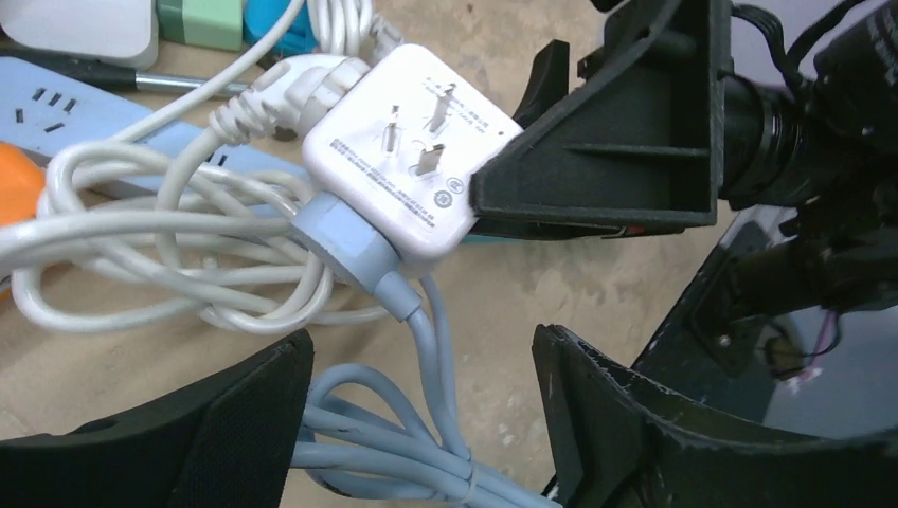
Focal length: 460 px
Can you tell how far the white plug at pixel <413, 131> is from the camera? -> 14.1 cm
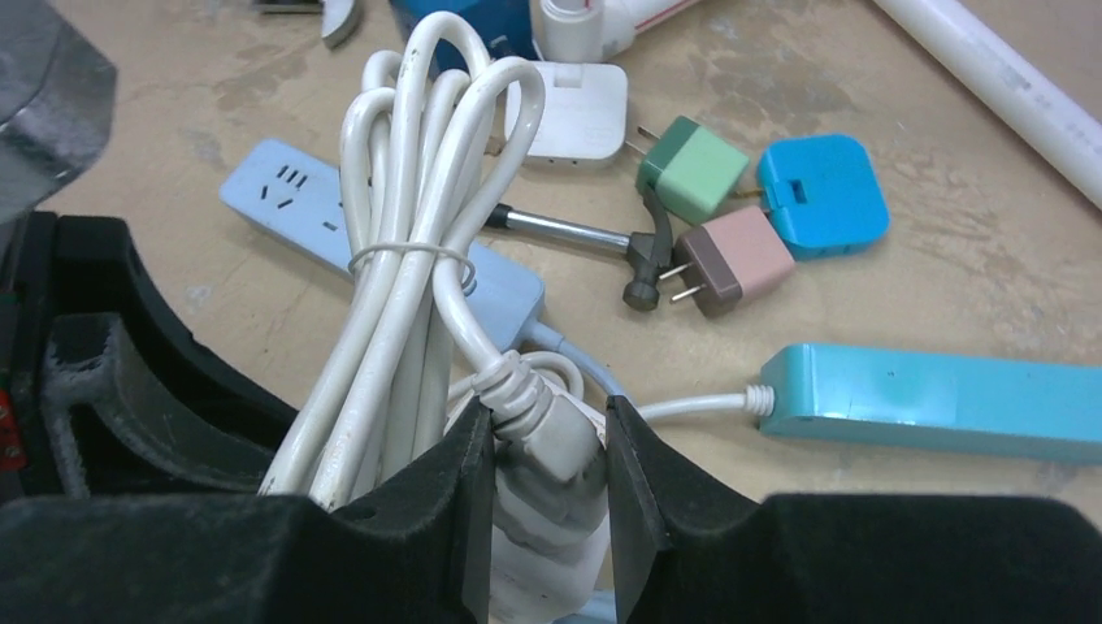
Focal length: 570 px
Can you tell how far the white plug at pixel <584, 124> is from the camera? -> 29.9 cm
